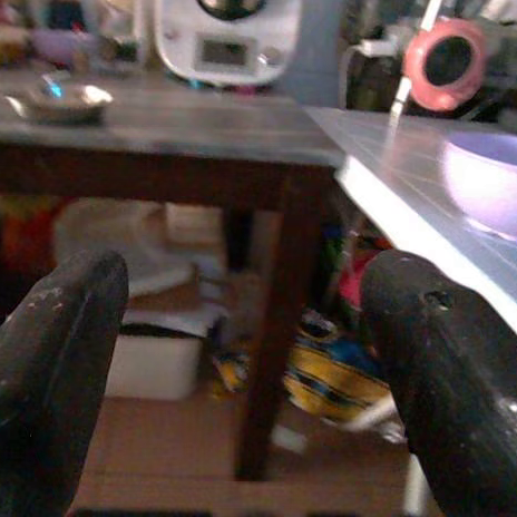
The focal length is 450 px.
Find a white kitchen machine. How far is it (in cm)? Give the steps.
Position in the image: (224, 32)
Opposite edges: (155, 33), (298, 33)
Apparent span = 298 - 155 = 143 px
True span ≈ 26.5 cm
Depth = focal length * true span / apparent span = 450 * 26.5 / 143 = 83.4 cm
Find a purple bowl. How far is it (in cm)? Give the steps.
Position in the image: (55, 46)
Opposite edges: (33, 46), (93, 49)
Apparent span = sqrt((93 - 33)^2 + (49 - 46)^2) = 60 px
True span ≈ 11.6 cm
Depth = focal length * true span / apparent span = 450 * 11.6 / 60 = 87.0 cm
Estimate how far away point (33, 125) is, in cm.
51.4
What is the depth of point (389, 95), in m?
0.887
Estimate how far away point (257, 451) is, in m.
0.824
